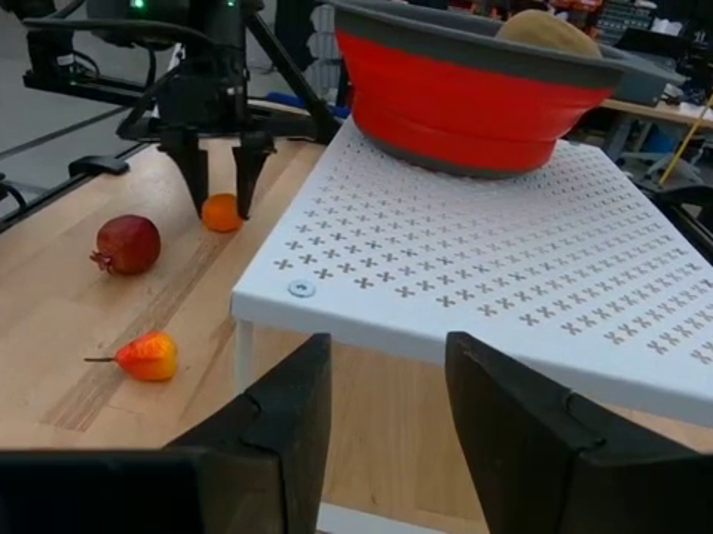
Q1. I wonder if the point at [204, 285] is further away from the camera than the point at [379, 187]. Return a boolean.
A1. True

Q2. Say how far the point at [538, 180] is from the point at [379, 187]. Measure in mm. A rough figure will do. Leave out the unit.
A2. 116

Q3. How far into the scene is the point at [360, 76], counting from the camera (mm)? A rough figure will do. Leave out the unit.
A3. 285

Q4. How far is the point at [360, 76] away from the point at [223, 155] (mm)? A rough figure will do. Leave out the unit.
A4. 392

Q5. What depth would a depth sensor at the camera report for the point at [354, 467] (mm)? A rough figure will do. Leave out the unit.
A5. 265

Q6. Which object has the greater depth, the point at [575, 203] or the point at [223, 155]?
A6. point at [223, 155]

